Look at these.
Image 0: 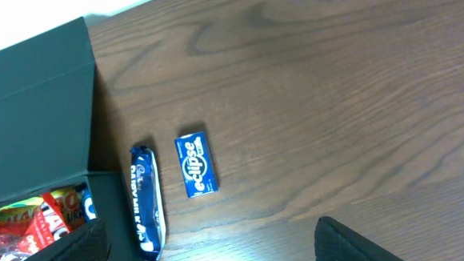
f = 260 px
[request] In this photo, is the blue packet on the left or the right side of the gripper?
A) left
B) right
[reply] A
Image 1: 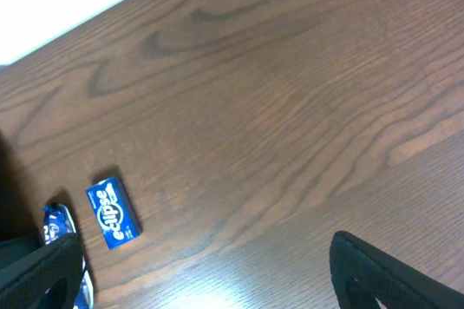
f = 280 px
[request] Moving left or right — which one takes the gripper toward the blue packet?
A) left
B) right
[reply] A
